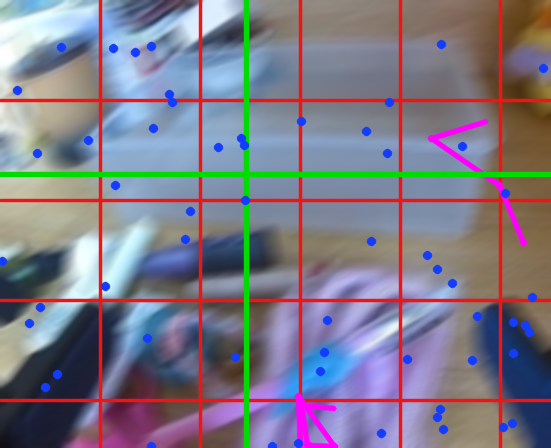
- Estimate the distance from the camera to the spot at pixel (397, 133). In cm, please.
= 34.8
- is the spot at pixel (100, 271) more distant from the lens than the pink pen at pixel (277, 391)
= yes
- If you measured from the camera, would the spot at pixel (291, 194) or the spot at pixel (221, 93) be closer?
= spot at pixel (291, 194)
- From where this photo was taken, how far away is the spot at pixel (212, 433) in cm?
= 18.6
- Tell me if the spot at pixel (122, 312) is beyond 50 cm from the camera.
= no
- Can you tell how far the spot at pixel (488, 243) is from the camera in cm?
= 24.4
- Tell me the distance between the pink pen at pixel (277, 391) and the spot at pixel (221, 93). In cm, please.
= 31.1
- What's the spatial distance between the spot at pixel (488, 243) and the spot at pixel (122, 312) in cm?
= 23.0
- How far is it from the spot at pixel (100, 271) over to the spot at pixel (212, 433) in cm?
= 11.8
